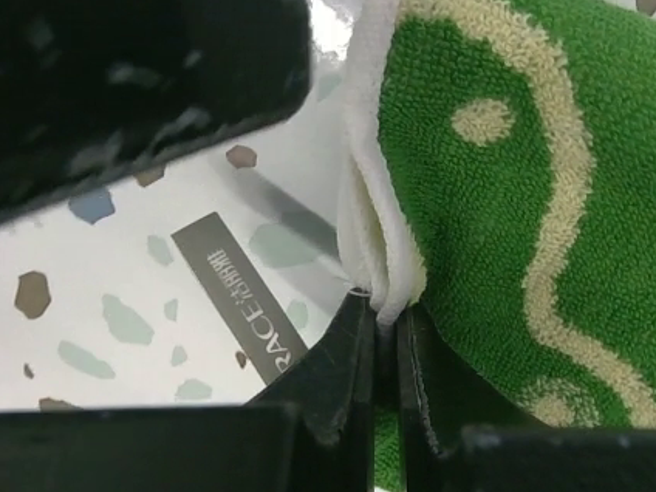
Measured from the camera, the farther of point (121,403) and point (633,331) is point (121,403).
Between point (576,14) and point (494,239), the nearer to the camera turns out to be point (576,14).
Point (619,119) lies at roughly 104 millimetres from the camera.
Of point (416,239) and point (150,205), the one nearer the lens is point (416,239).
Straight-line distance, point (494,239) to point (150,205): 98 millimetres.
